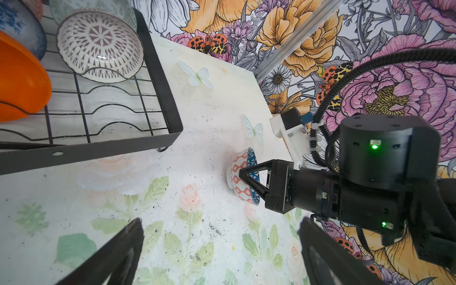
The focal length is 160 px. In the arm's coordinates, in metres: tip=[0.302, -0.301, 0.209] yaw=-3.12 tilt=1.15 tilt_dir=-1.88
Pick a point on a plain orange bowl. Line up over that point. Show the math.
Plain orange bowl: at (34, 86)
Spot straight below the gripper: (141, 239)
Offset right in the image ≈ -0.173 m
Offset up in the image ≈ 0.144 m
Image right, in the arm's axes = (cos(yaw), sin(yaw)) = (cos(-3.12), sin(-3.12)) = (-1.000, -0.022)
Image up, in the arm's axes = (-sin(yaw), cos(yaw)) = (0.022, -1.000)
Move = offset right * image right + offset up * image up = -0.173 * (-1.000, -0.022) + 0.144 * (0.022, -1.000) = (0.176, -0.140) m
Target = tip + move = (0.302, -0.301) + (0.176, -0.140) = (0.478, -0.441) m
Distance to move = sqrt(0.176^2 + (-0.140)^2) = 0.225 m
Lined up before moving (within 0.02 m)? 0.225 >= 0.02, so no
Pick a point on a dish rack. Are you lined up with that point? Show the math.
Dish rack: at (97, 120)
Spot straight below the gripper: (141, 239)
Offset right in the image ≈ -0.108 m
Offset up in the image ≈ 0.147 m
Image right, in the arm's axes = (cos(yaw), sin(yaw)) = (cos(-3.12), sin(-3.12)) = (-1.000, -0.022)
Image up, in the arm's axes = (-sin(yaw), cos(yaw)) = (0.022, -1.000)
Move = offset right * image right + offset up * image up = -0.108 * (-1.000, -0.022) + 0.147 * (0.022, -1.000) = (0.111, -0.145) m
Target = tip + move = (0.302, -0.301) + (0.111, -0.145) = (0.413, -0.446) m
Distance to move = sqrt(0.111^2 + (-0.145)^2) = 0.183 m
Lined up (within 0.02 m)? 0.183 >= 0.02, so no
